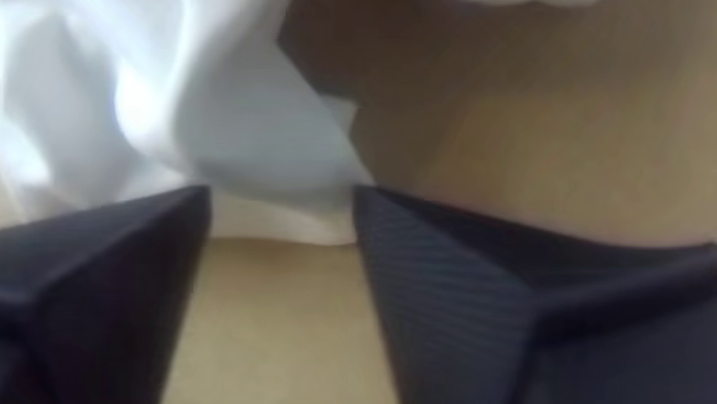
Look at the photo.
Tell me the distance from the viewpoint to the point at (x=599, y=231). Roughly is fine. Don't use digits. Fifteen centimetres
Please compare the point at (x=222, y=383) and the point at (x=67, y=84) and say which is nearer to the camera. The point at (x=67, y=84)
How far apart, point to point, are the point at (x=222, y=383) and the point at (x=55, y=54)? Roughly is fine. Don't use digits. Thirteen centimetres
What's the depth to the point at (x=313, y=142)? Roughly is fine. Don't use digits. Twelve centimetres
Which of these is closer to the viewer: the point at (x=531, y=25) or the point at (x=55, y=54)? The point at (x=55, y=54)
